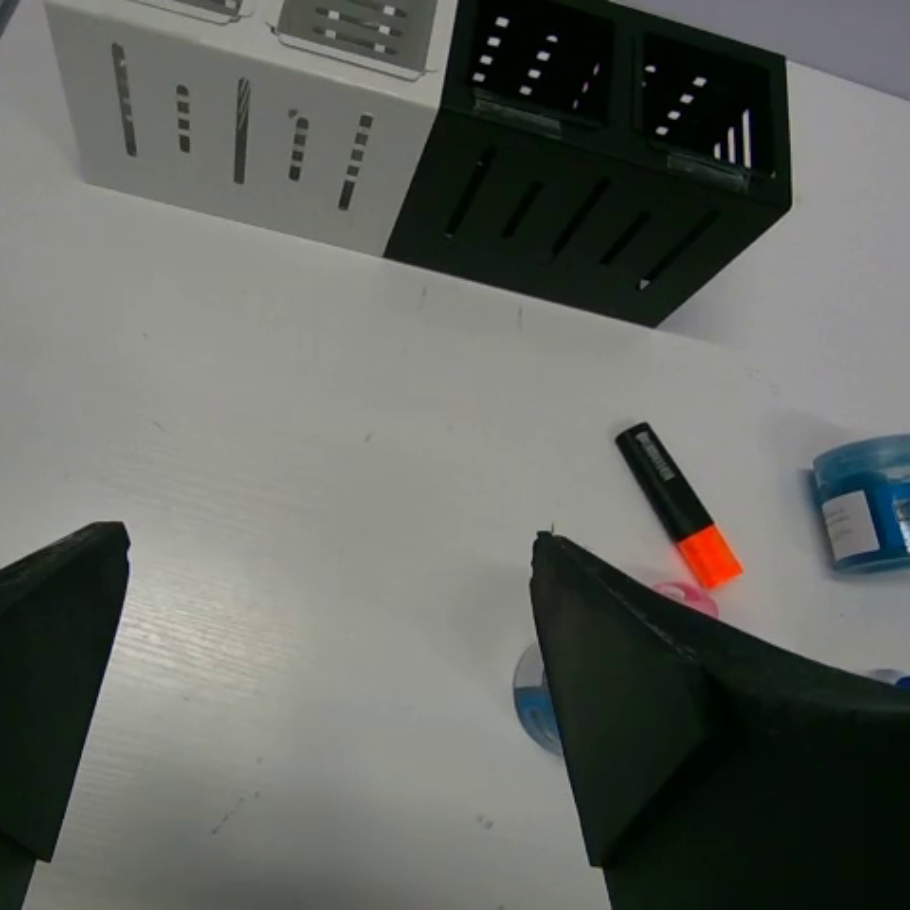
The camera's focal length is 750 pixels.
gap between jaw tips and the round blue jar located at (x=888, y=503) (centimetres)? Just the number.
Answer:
40.7
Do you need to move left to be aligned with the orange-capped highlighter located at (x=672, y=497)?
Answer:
nope
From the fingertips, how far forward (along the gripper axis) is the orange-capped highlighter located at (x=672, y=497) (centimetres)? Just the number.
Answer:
18.2
